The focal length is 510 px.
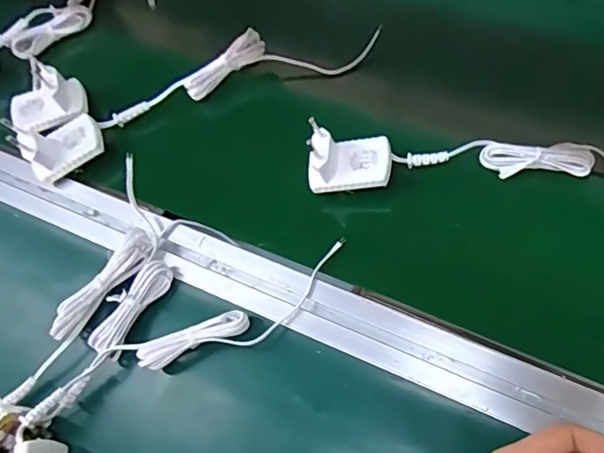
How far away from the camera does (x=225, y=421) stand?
350mm

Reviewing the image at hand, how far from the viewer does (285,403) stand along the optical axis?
342 mm

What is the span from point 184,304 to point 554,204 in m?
0.292

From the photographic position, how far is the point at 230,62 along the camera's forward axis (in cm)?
47.0

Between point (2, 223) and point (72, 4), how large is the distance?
221 mm

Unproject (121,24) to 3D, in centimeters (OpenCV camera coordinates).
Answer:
(-16.3, -18.3, 55.5)

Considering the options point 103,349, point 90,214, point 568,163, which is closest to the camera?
point 568,163

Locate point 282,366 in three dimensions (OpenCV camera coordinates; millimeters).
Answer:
(-13, 98, 350)

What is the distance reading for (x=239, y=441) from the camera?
34.0cm

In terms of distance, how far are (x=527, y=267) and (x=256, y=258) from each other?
212 mm

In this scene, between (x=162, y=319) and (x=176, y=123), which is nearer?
(x=162, y=319)

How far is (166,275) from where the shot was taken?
0.398 m

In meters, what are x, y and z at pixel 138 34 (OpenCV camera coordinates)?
(-0.148, -0.174, 0.550)

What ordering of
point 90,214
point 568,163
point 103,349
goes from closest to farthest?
point 568,163 < point 103,349 < point 90,214

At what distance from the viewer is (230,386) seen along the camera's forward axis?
0.357m

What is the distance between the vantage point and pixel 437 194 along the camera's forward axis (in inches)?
15.50

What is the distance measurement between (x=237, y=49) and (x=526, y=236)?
0.280m

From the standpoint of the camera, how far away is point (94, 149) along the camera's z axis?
0.463 meters

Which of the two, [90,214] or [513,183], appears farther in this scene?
[90,214]

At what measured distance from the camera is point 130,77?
21.42 inches

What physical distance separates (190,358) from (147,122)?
22.0 cm

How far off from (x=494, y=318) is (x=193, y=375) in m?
0.239

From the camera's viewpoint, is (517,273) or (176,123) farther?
(176,123)
